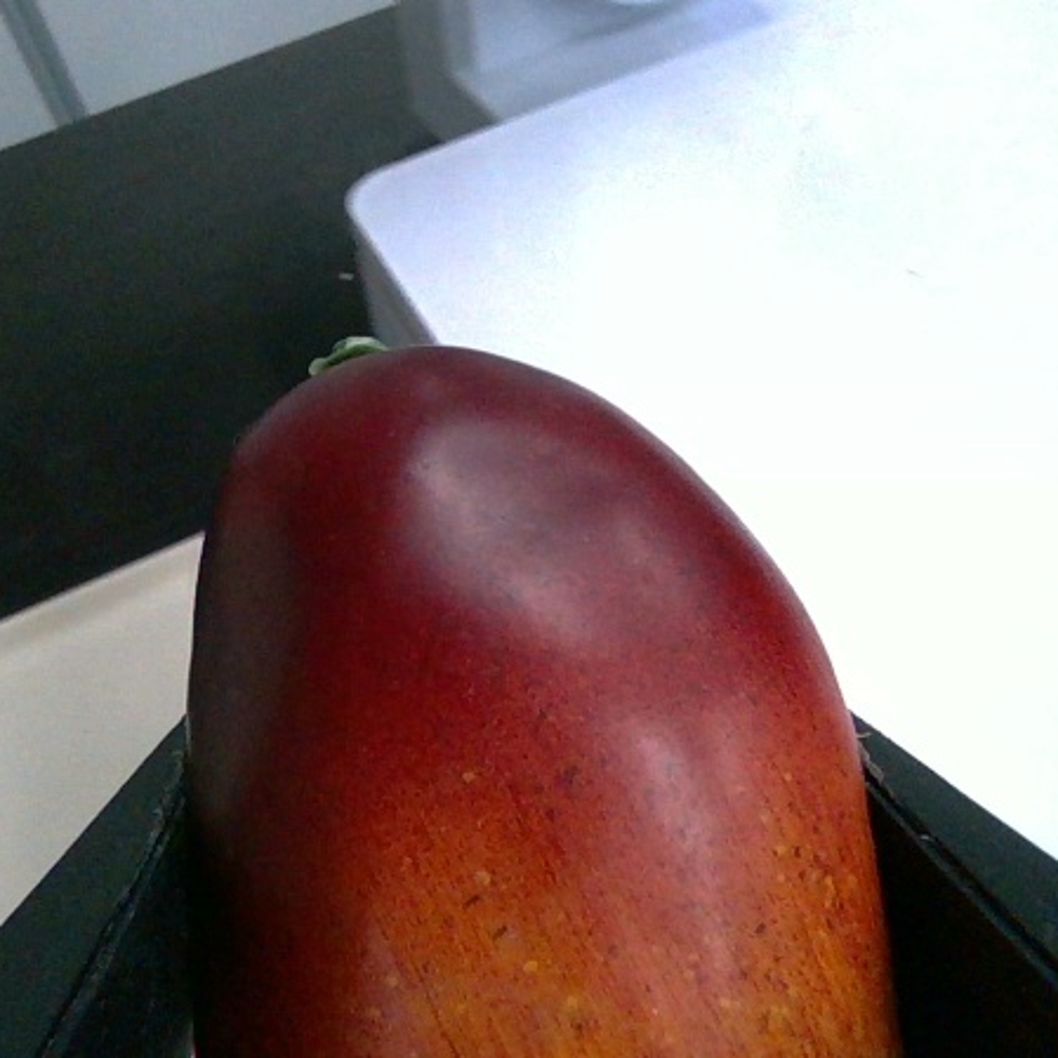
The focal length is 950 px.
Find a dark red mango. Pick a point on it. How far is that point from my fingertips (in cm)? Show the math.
Where the fingertips would meet: pixel (503, 723), depth ~ 10.0 cm
Dark red mango: pixel (529, 797), depth ~ 6.8 cm
Ahead = object depth - fingertip depth = 6.8 - 10.0 = -3.2 cm
Right of the fingertips ~ -0.1 cm
Down from the fingertips ~ -0.2 cm
Straight-line distance = sqrt(ahead**2 + right**2 + down**2) = sqrt((-3.2)**2 + (-0.1)**2 + (-0.2)**2) = 3.2 cm
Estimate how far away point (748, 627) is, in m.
0.08
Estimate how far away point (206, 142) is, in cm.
51.5
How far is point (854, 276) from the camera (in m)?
0.26
